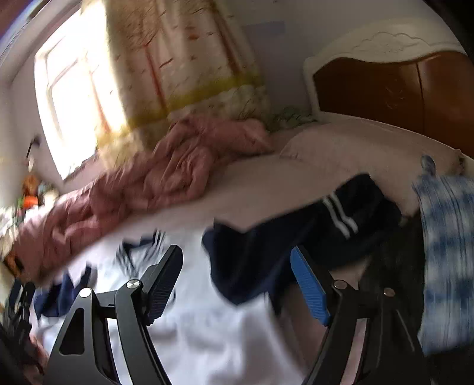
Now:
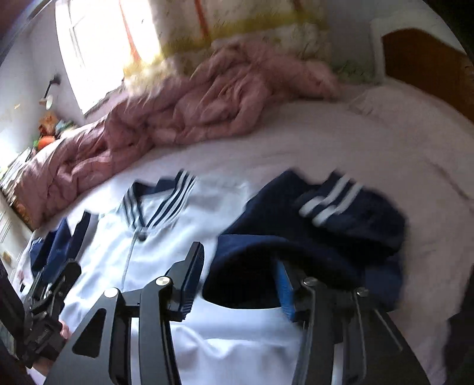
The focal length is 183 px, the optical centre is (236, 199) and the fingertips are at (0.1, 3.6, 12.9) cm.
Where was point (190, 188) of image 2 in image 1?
[163, 240]
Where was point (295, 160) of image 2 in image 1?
[231, 214]
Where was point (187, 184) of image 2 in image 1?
[161, 238]
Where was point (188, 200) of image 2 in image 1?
[163, 249]
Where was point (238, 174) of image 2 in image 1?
[194, 229]
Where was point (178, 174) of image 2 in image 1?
[154, 232]
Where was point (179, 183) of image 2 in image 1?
[156, 238]
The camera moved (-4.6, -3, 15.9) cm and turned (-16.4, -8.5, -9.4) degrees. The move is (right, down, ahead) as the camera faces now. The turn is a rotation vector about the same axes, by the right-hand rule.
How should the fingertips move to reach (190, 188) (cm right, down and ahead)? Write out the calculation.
Match in image 1: (163, 240)
Lens distortion: too large to triangulate
Depth by eye ≈ 31.4 cm
Right of the camera ≈ -8.2 cm
Down from the camera ≈ -2.0 cm
Offset = (right, down, depth) - fingertips = (-8.2, -2.0, 31.4) - (0.1, 3.6, 12.9) = (-8.3, -5.6, 18.5) cm
Is that point where the fingertips would close? no
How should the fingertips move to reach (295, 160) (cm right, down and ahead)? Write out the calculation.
Match in image 1: (231, 214)
Lens distortion: too large to triangulate
Depth by eye ≈ 32.0 cm
Right of the camera ≈ 10.8 cm
Down from the camera ≈ -7.4 cm
Offset = (right, down, depth) - fingertips = (10.8, -7.4, 32.0) - (0.1, 3.6, 12.9) = (10.7, -11.0, 19.1) cm
Is that point where the fingertips would close? no
